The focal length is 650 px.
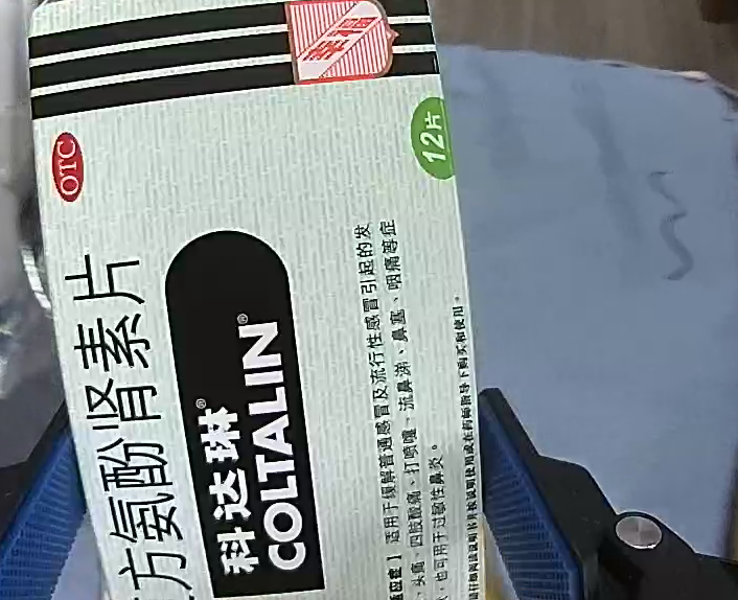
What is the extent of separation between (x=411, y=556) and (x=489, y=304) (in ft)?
0.39

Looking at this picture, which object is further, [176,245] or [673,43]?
[673,43]

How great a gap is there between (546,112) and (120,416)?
0.22 m

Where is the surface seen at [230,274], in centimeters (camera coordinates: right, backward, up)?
(-2.1, -9.7, 0.4)

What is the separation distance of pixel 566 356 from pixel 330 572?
122 mm

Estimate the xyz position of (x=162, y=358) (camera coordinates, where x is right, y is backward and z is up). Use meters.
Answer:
(-0.032, -0.096, -0.009)

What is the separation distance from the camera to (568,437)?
0.18 metres

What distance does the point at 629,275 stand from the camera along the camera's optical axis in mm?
215

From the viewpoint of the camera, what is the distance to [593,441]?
184mm

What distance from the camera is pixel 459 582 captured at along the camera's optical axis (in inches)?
4.20

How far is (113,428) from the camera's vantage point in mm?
96

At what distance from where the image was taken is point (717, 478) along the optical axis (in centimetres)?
17.3

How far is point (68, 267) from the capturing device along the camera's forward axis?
0.09 metres

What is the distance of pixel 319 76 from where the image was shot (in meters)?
0.10

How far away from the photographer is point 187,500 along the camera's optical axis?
0.326 ft

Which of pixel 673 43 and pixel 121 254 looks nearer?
pixel 121 254

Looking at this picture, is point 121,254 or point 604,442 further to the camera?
point 604,442

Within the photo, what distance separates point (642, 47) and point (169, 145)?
69.9 centimetres

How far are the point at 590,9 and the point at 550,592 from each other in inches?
29.91

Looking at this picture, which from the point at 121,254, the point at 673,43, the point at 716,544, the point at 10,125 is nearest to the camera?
the point at 121,254

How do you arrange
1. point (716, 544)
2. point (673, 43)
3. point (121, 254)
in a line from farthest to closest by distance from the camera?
1. point (673, 43)
2. point (716, 544)
3. point (121, 254)

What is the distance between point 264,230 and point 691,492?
0.15 meters

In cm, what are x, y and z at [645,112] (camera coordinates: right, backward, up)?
(12.2, -25.3, 7.8)
